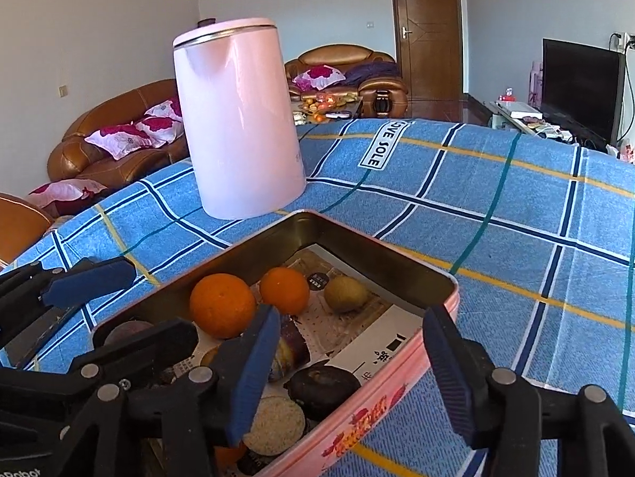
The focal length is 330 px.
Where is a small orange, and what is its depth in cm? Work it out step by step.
Pixel: (284, 290)
Edge pixels: (263, 276), (308, 303)
Size in the image = √((308 - 263)² + (303 - 276)²) = 52 px
Real size ≈ 3.7 cm
Depth = focal length · real size / size in the image = 330 · 3.7 / 52 = 23.5 cm
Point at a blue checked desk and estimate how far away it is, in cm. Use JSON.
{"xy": [586, 243], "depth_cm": 24.6}
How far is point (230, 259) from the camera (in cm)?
23.2
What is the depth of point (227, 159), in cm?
32.7
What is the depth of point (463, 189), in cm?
33.0
